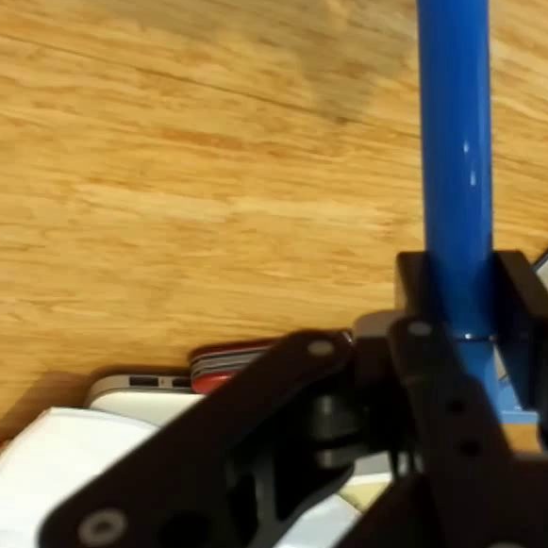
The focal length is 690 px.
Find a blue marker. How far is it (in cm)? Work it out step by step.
Location: (455, 112)
Edges: (421, 148), (490, 147)
Size in the image = sqrt((490 - 421)**2 + (148 - 147)**2) = 69 px
Real size ~ 1.6 cm
Distance = focal length * real size / size in the image = 690 * 1.6 / 69 = 16.0 cm
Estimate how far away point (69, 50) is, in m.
0.19
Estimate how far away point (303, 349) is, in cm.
11.9
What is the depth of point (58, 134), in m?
0.21
